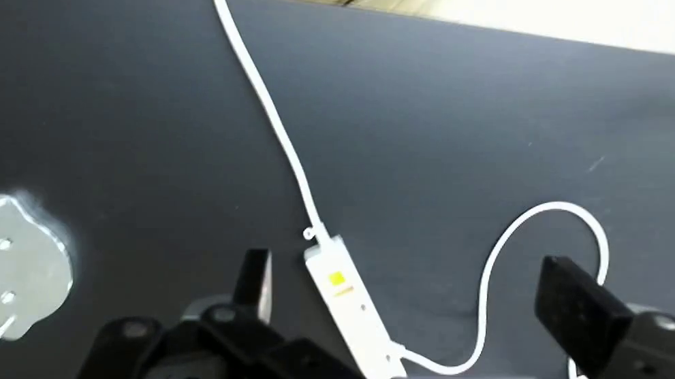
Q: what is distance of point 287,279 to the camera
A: Approximately 63.7 cm.
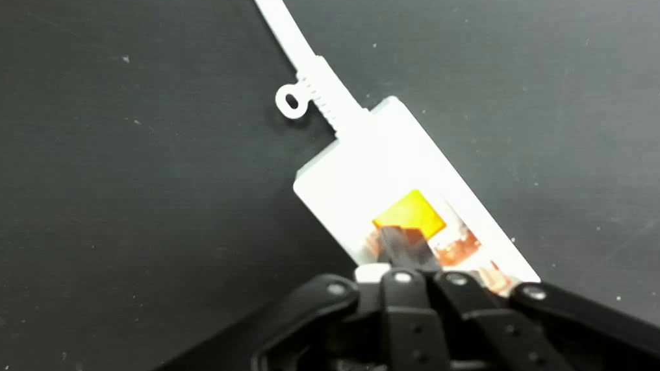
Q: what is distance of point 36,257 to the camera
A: Approximately 22.3 cm.
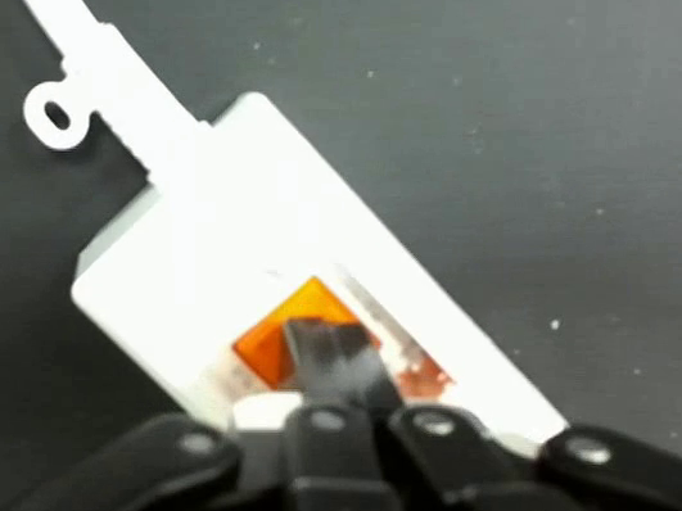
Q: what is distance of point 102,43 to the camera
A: Approximately 18.9 cm.
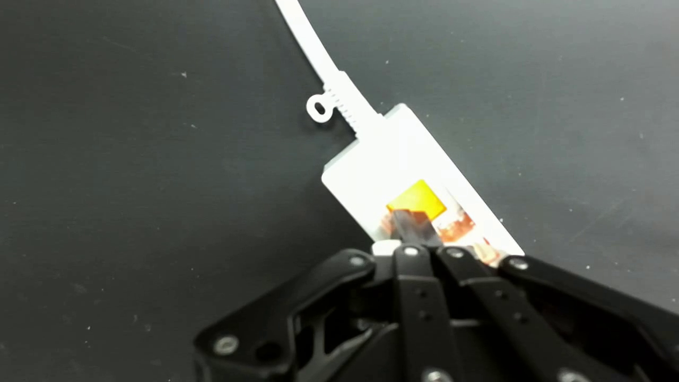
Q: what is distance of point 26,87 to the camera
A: Approximately 20.7 cm.
